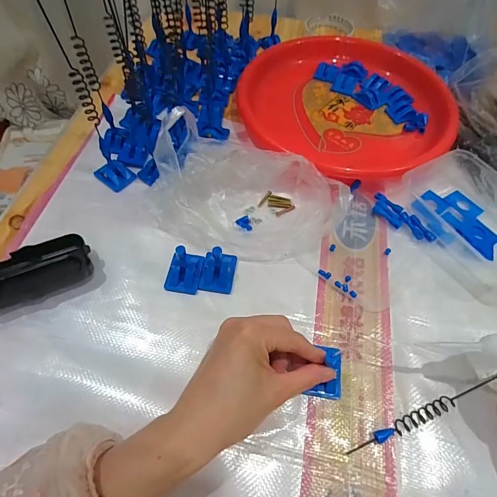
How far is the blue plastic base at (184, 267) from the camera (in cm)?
34.3
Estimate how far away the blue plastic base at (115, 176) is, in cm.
41.7
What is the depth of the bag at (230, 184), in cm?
37.2
